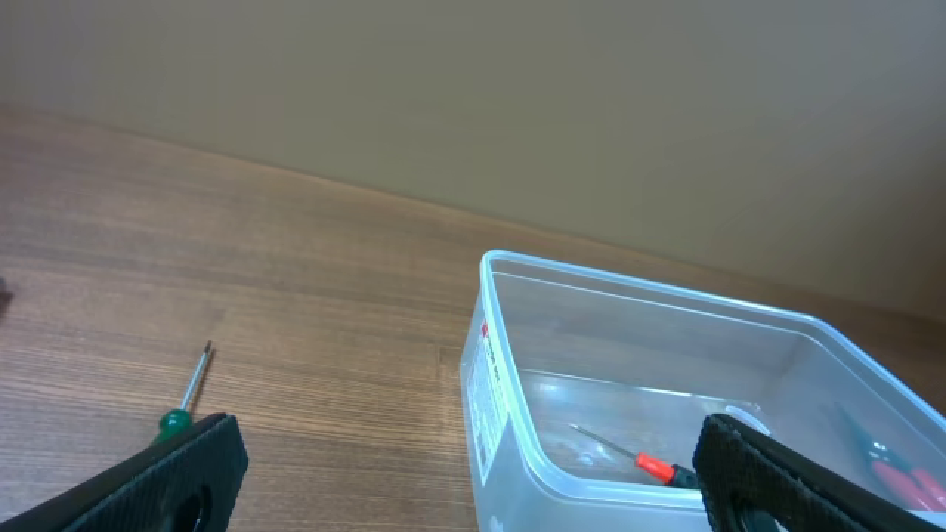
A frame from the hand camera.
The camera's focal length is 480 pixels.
Bucketing x into two bins where bin 0 is the right half, which does the red-handled screwdriver @ x=671, y=473 fall in, column 1 or column 0?
column 0
Trimming the picture from its left side, which would disappear sooner: the green screwdriver @ x=179, y=415 or the red-handled screwdriver @ x=671, y=473?
the green screwdriver
